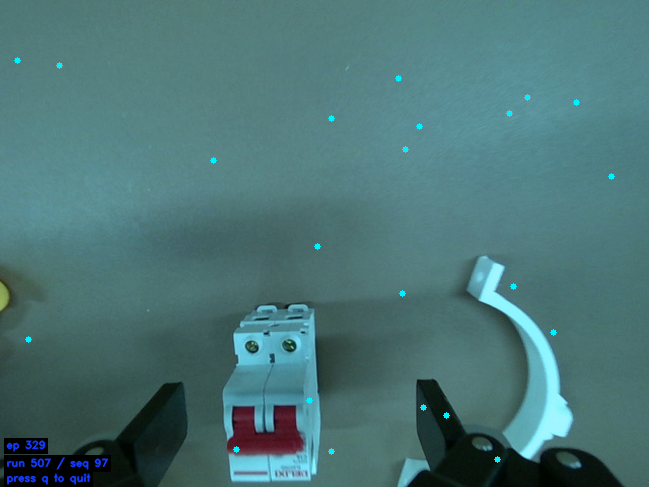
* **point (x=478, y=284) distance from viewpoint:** 20.6 cm
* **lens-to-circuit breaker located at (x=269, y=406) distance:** 16.2 cm
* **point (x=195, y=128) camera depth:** 21.1 cm
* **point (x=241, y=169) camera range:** 21.4 cm
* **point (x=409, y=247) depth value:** 21.6 cm
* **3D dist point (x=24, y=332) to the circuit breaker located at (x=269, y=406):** 17.5 cm
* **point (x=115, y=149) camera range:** 21.5 cm
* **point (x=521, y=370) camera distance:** 22.4 cm
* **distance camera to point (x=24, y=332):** 23.5 cm
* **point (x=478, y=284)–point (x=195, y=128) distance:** 17.3 cm
